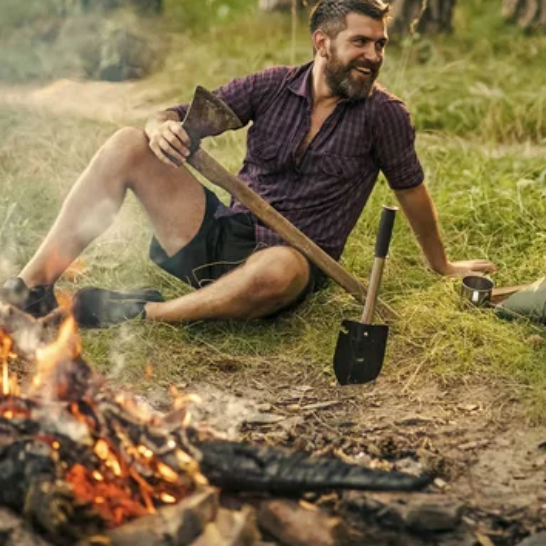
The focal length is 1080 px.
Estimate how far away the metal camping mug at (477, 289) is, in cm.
464.8
